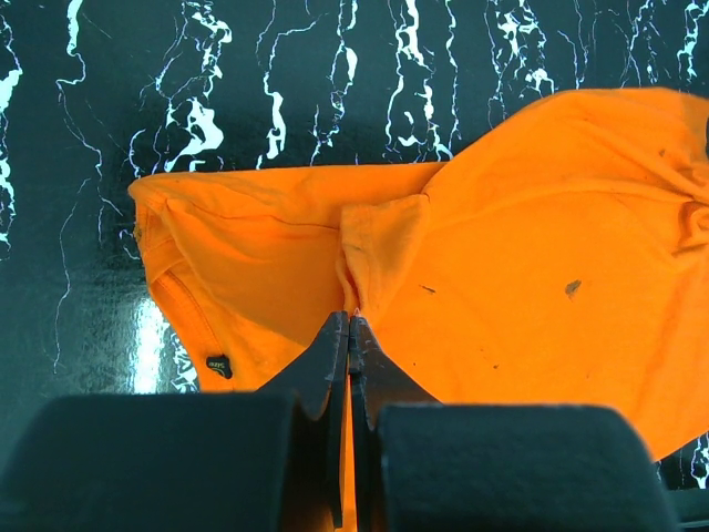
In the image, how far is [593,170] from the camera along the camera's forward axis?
39.2 cm

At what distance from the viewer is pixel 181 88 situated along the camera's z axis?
31.1 cm

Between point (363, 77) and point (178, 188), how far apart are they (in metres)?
0.175

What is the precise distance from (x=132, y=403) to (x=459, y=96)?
0.391 meters

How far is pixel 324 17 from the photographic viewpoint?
344mm

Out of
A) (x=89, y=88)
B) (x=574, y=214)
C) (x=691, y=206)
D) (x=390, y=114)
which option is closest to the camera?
(x=89, y=88)

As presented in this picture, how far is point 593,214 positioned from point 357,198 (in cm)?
23.3

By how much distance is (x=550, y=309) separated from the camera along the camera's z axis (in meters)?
0.383

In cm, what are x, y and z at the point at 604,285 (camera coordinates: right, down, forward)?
(23.2, 1.4, 40.1)

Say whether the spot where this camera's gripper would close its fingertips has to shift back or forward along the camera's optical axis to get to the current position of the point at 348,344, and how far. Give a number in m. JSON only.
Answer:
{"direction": "back", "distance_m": 0.034}

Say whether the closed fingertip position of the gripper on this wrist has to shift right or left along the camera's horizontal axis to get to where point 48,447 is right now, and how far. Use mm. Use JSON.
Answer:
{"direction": "left", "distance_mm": 21}

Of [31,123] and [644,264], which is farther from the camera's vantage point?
[644,264]

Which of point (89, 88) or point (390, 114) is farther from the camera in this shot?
point (390, 114)

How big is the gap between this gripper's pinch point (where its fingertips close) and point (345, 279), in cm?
15.6

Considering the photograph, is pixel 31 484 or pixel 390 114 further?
pixel 390 114

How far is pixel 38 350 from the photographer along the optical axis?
278 mm

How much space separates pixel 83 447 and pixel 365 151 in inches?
13.20

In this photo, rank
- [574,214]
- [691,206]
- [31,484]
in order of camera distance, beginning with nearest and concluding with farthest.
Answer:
[31,484], [574,214], [691,206]

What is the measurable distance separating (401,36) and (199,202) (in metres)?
0.222

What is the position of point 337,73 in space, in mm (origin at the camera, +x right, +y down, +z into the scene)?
(-15, -157, 345)

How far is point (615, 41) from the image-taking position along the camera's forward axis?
42.6 cm

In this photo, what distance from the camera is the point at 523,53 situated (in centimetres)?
39.5

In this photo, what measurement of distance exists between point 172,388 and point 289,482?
29.4 cm

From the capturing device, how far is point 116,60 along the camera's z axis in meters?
0.301

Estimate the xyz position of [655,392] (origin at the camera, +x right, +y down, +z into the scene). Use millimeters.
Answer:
(288, 118, 411)

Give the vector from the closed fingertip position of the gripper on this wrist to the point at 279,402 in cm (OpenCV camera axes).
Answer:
(-0.4, -0.9, -11.4)

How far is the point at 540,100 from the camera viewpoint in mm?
379
